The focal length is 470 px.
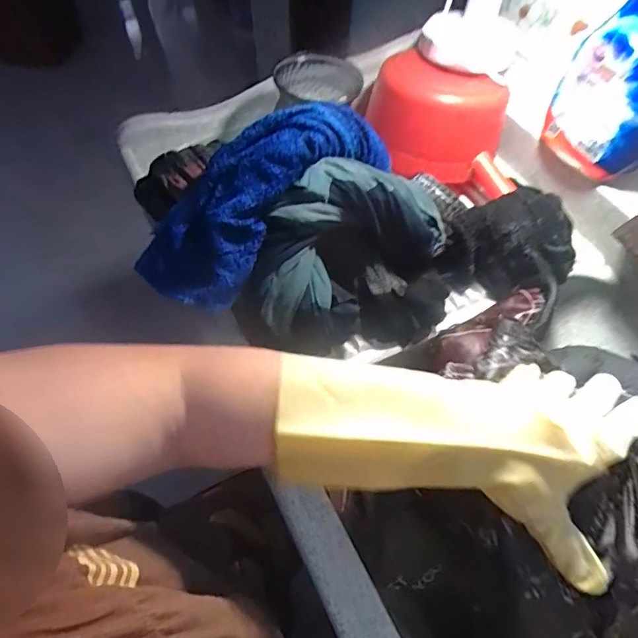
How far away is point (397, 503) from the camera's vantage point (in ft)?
1.268

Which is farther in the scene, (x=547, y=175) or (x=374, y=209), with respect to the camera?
(x=547, y=175)

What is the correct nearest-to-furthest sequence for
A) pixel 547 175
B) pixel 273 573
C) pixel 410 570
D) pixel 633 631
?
pixel 633 631, pixel 410 570, pixel 273 573, pixel 547 175

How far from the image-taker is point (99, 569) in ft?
0.747

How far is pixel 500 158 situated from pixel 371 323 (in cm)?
32.3

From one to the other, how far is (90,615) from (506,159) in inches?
25.51

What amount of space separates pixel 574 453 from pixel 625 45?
0.394m

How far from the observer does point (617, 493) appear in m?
0.339

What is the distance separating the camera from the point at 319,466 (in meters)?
0.300

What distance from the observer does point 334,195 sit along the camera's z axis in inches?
15.74

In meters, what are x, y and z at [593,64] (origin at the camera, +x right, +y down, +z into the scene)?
(0.279, -0.258, 0.477)

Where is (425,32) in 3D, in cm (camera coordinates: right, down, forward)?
(12.4, -33.5, 54.9)

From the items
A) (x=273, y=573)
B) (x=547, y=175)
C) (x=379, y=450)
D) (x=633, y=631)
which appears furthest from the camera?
(x=547, y=175)

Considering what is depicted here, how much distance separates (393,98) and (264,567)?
1.751ft

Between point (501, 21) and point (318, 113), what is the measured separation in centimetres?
35.7

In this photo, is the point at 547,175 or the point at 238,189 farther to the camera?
the point at 547,175

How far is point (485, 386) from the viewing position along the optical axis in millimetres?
327

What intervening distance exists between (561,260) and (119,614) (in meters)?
0.499

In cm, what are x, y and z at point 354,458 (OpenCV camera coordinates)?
(2.2, 8.6, 29.1)

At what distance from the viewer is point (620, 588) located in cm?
31.1

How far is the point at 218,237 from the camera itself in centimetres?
35.2

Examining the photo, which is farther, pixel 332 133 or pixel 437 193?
pixel 437 193

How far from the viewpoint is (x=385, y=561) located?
0.394 m
